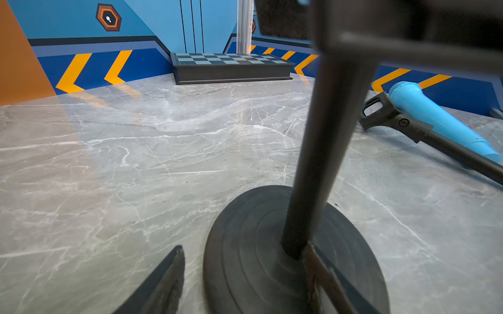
Would the clip holder near [386, 114] need to move right or left in this photo to end up aligned with the gripper?
A) right
B) left
Answer: B
If a person nudged the blue microphone near [435, 116] into line with the gripper, toward which side of the image would they nudge it?
A) right
B) left
Answer: B
